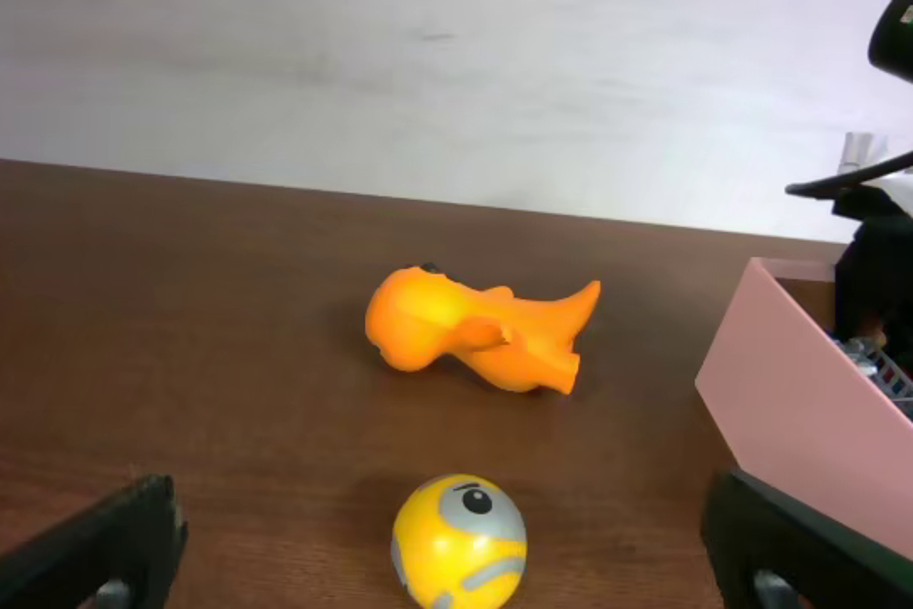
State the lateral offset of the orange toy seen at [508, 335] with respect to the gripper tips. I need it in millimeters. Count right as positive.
34
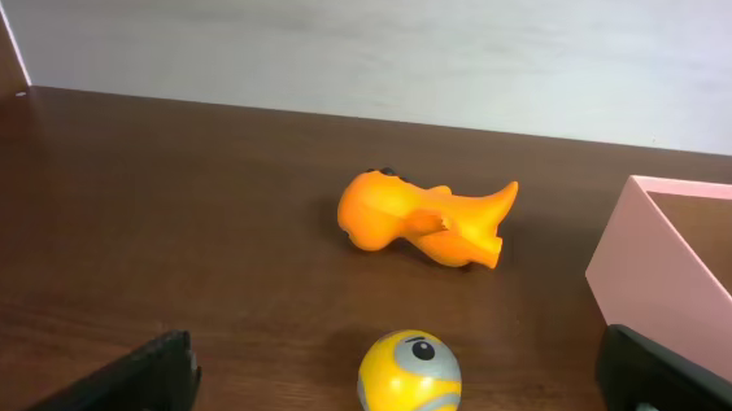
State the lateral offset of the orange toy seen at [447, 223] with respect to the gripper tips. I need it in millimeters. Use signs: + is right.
34
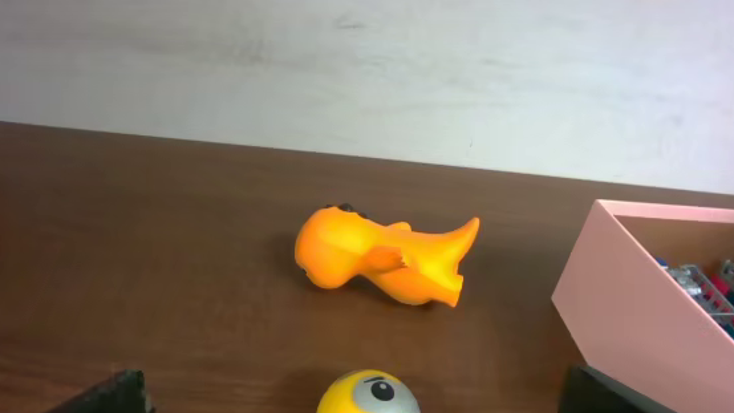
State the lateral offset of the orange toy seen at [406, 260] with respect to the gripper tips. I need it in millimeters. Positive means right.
36
